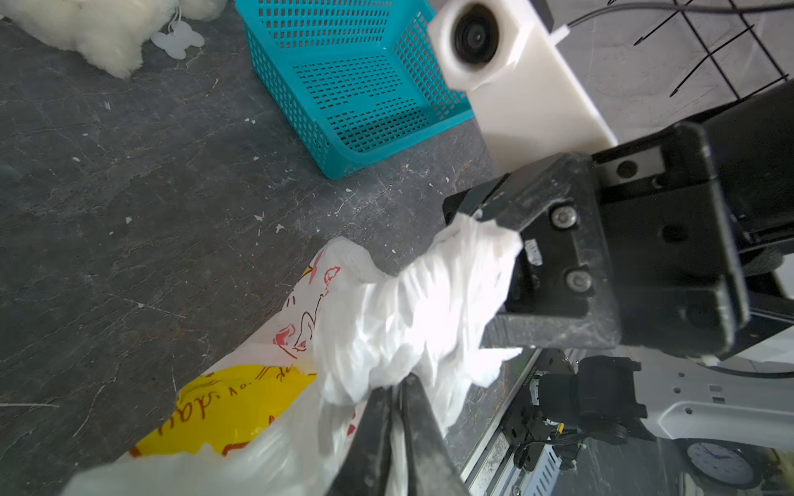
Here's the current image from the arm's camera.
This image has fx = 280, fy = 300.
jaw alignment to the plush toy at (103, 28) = 27.5 cm left, 13.4 cm up
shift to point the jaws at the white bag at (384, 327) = 0.3 cm left, 3.3 cm up
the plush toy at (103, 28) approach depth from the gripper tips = 25.3 cm
